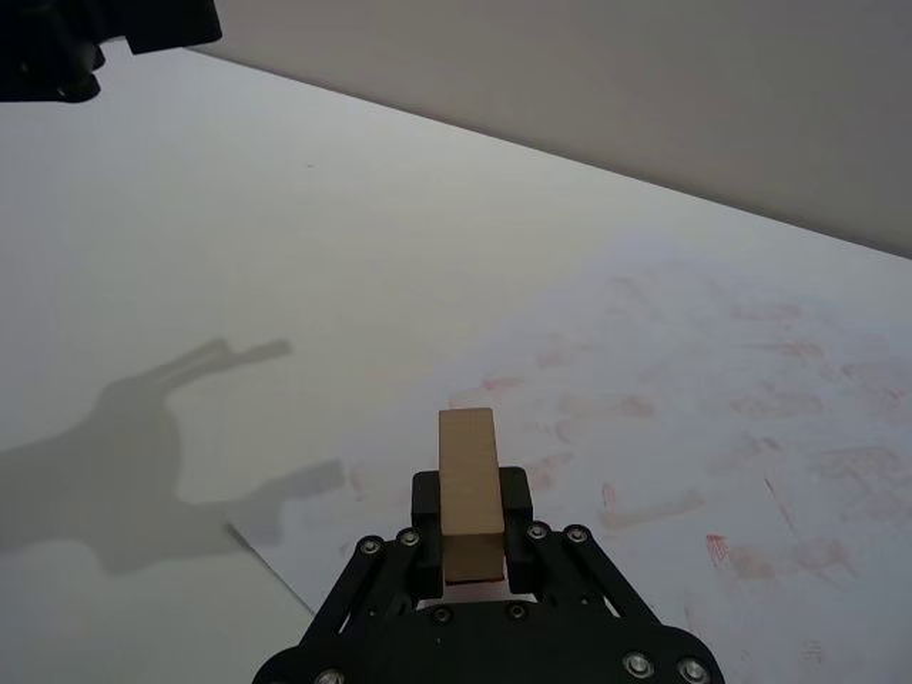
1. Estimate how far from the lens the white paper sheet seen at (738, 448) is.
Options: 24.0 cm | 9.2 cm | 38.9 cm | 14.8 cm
24.0 cm
